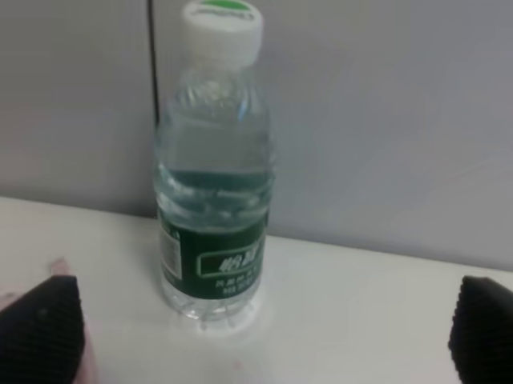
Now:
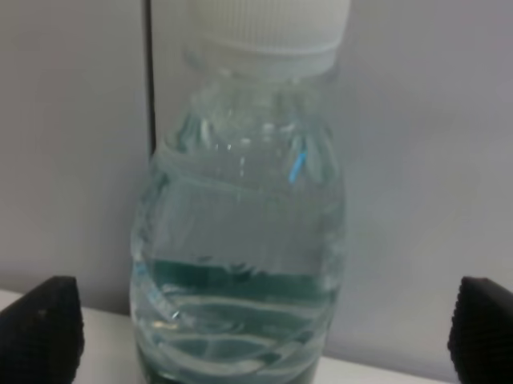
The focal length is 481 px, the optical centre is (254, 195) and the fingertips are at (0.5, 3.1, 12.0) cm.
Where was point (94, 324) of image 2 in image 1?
[119, 222]
